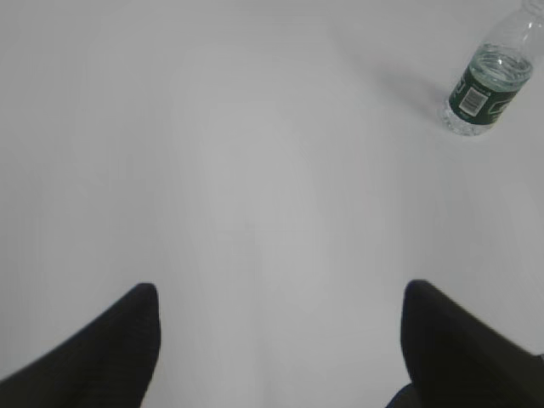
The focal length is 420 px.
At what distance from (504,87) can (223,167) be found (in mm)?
306

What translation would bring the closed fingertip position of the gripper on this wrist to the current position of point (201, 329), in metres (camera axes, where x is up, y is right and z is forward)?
(-0.090, -0.066, 0.255)

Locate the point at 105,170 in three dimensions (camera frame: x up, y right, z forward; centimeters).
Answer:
(2.1, -18.2, 46.1)

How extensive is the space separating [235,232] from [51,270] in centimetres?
17.8

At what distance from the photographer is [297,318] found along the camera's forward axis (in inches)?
15.06

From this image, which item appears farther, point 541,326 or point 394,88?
point 394,88

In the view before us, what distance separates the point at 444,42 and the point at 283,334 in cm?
45.3

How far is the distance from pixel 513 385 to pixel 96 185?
0.444 meters

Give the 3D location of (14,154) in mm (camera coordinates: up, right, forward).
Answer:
(39, -285, 469)

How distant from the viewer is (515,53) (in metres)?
0.411

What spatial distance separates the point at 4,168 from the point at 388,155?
0.425 meters

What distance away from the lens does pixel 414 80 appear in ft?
1.789

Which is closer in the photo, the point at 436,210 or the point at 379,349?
the point at 379,349

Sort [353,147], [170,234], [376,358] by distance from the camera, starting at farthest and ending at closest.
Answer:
[353,147] → [170,234] → [376,358]

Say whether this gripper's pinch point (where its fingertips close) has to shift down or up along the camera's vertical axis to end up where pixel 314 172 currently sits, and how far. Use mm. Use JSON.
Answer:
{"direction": "up", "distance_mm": 55}

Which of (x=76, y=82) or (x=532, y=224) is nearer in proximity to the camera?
(x=532, y=224)

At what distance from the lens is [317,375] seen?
35.7 centimetres

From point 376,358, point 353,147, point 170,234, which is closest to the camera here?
point 376,358

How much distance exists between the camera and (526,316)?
15.33 inches

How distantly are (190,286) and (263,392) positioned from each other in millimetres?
113

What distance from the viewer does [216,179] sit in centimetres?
45.9

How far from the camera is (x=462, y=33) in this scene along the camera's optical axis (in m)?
0.592

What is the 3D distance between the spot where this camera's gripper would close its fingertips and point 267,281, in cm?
28.5

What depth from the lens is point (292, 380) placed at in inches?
13.97

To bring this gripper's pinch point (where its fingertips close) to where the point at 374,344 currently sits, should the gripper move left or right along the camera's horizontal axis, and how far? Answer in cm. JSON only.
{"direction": "right", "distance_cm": 8.8}

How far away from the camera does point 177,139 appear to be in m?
0.486

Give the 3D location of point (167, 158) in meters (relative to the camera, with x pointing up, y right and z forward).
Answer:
(0.035, -0.118, 0.472)
